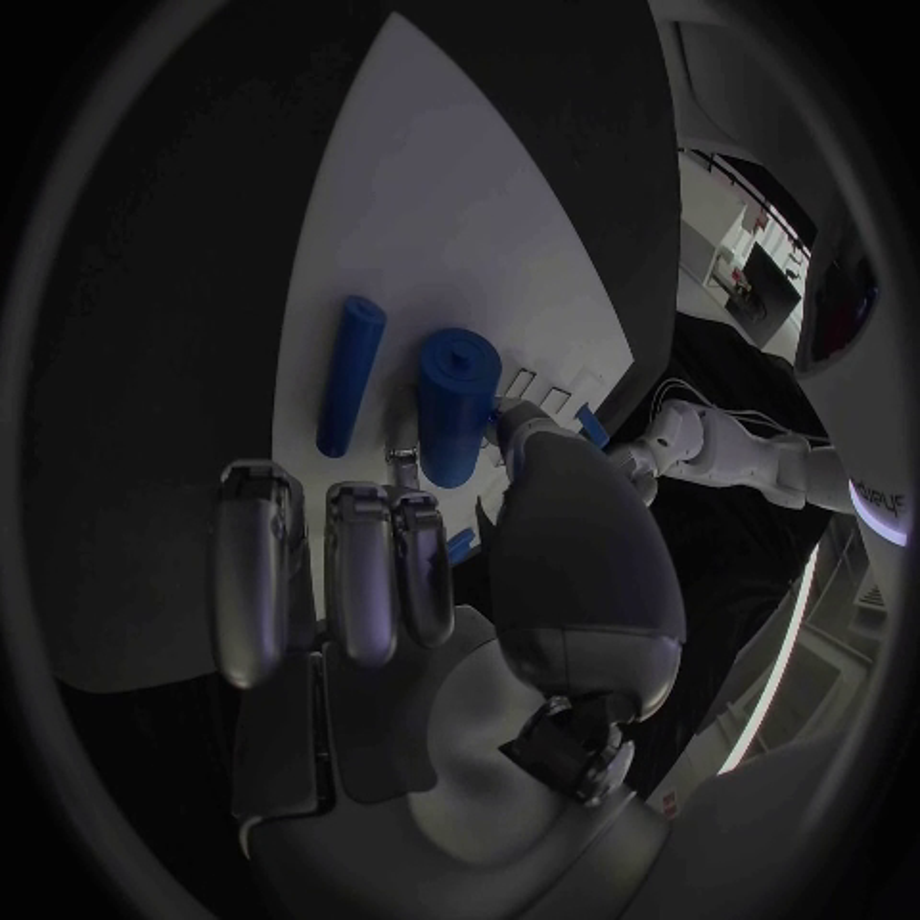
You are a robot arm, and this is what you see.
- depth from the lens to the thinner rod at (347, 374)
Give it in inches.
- 3.1 inches or so.
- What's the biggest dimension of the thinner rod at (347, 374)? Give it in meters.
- I make the thinner rod at (347, 374) about 0.052 meters.
